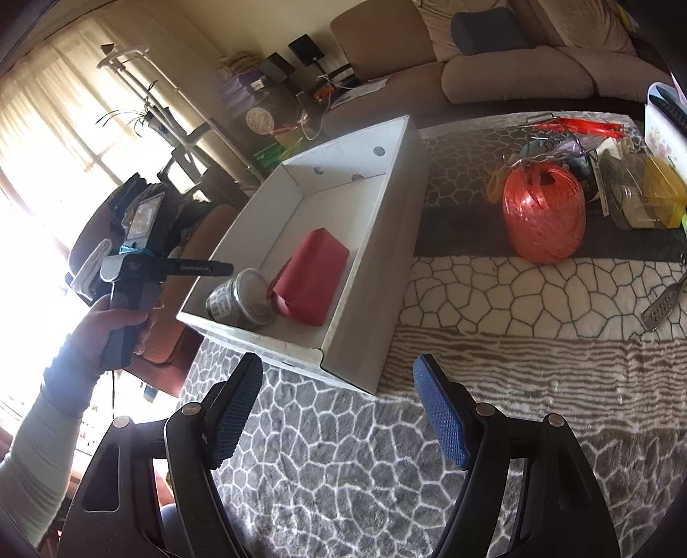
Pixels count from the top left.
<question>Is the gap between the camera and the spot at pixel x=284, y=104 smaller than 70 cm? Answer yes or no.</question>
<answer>no</answer>
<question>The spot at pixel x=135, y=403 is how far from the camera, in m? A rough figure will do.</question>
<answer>Roughly 1.04 m from the viewpoint.</answer>
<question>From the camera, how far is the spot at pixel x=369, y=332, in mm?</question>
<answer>The depth is 238 mm.</answer>
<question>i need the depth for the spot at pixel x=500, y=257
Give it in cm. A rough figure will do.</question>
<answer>Its depth is about 26 cm.</answer>
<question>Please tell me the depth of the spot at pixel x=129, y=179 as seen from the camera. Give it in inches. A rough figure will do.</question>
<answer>Looks like 35 in.</answer>
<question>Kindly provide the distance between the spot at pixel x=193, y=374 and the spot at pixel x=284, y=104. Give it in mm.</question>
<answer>Roughly 1833 mm.</answer>
